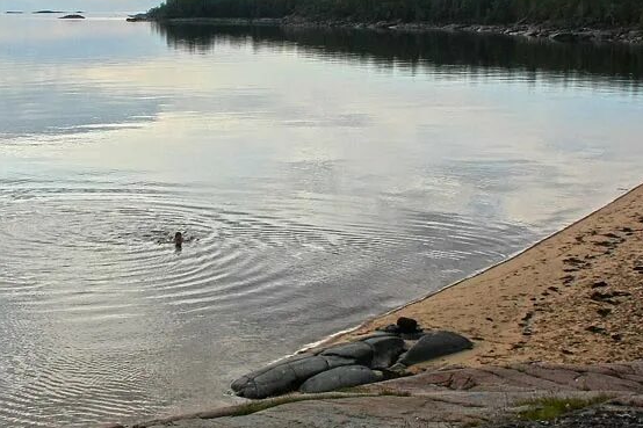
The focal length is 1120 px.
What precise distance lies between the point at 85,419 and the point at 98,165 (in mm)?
21222

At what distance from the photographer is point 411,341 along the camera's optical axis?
1826 cm

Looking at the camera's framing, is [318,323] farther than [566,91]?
No

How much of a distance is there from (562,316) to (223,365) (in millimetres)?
6155

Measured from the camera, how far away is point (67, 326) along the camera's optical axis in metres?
18.6

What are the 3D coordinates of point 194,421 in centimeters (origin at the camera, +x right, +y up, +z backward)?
(-129, -211, -1131)

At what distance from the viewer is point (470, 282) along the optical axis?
75.3ft

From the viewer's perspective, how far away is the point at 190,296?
20.7m

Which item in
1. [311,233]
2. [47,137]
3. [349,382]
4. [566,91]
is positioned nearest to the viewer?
[349,382]

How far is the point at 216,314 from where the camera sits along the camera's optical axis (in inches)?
779

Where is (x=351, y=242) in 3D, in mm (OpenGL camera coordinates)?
(643, -664, -25982)

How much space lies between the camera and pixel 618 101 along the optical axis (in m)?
64.8

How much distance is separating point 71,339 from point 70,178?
1522cm

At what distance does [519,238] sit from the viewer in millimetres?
27984

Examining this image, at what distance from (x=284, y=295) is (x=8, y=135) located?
80.7 feet

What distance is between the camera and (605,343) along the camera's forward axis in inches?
716

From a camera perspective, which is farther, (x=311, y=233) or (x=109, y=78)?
(x=109, y=78)

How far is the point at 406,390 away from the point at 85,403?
15.6 feet

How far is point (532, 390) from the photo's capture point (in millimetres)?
12928

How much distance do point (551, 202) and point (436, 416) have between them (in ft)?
75.3

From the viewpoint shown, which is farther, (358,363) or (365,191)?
(365,191)

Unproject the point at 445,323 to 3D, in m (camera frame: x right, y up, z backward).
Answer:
(2.05, -1.85, -19.53)

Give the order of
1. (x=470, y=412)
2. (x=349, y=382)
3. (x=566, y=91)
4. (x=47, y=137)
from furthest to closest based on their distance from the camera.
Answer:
(x=566, y=91) → (x=47, y=137) → (x=349, y=382) → (x=470, y=412)
